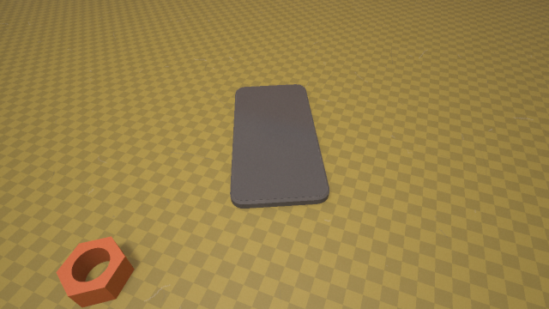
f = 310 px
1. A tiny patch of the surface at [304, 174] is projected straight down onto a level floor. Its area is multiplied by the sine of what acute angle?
~90°
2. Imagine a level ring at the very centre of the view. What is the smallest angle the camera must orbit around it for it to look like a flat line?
~45°
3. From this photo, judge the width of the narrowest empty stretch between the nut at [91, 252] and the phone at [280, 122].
~7.4 centimetres
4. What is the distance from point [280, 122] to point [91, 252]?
~17.2 centimetres
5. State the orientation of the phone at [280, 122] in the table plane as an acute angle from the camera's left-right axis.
~87°
